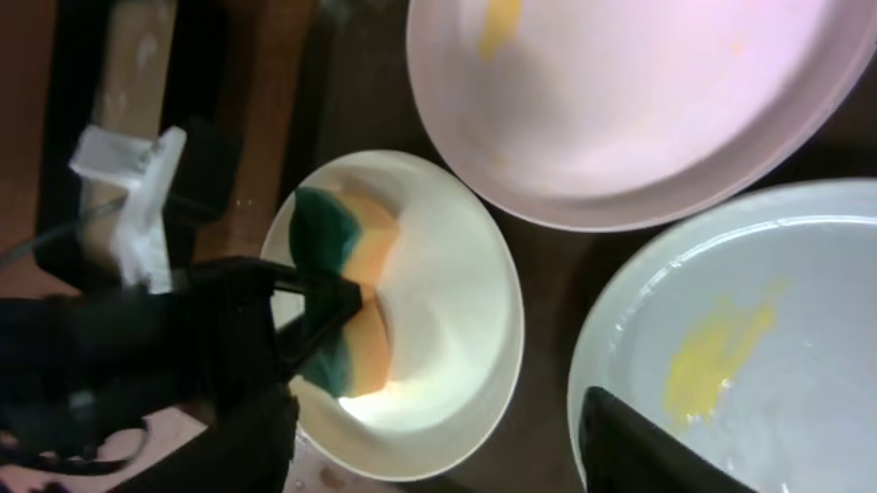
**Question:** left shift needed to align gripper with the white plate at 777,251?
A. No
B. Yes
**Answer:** A. No

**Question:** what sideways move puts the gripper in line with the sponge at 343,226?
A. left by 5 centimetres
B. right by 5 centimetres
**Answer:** A. left by 5 centimetres

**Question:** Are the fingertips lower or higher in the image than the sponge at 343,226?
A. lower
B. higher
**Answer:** A. lower

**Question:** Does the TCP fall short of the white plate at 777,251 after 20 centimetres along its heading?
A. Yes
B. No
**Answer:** B. No

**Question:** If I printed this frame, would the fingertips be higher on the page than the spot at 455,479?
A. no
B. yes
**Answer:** B. yes

